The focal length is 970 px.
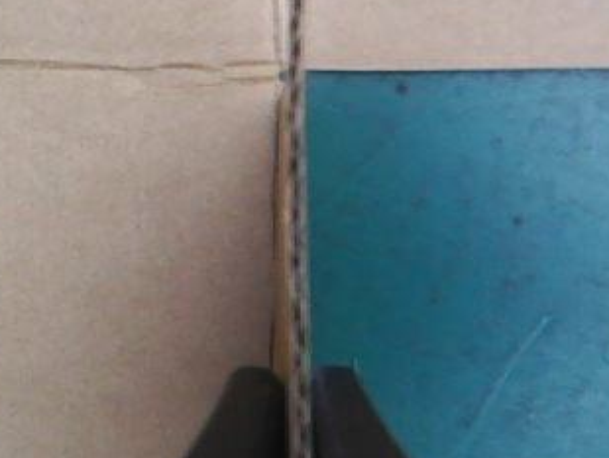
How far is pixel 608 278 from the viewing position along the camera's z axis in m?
0.174

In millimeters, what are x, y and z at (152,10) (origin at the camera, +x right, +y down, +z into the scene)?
(-28, -40, 175)

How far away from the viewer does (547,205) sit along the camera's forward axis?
17.3 centimetres

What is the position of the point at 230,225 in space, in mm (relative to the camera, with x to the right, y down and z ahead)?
(-14, -1, 180)

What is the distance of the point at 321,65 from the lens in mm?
173

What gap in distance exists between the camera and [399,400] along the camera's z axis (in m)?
0.182

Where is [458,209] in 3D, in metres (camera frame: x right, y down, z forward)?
(0.028, -0.004, 0.175)

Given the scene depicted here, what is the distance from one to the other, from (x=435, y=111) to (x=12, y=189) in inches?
3.17

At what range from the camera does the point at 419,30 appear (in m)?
0.170

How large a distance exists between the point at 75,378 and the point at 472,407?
75 mm

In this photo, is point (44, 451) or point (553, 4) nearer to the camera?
point (553, 4)

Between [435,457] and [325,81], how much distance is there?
0.237 ft

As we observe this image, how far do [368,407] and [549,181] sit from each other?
0.079m

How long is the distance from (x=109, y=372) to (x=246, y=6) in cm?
7.4

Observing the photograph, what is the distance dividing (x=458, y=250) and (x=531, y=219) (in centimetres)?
1.4

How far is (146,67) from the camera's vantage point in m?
0.177

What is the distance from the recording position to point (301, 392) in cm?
11.0

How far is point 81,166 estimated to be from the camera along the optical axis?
0.594 ft

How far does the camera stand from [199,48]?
0.574 ft
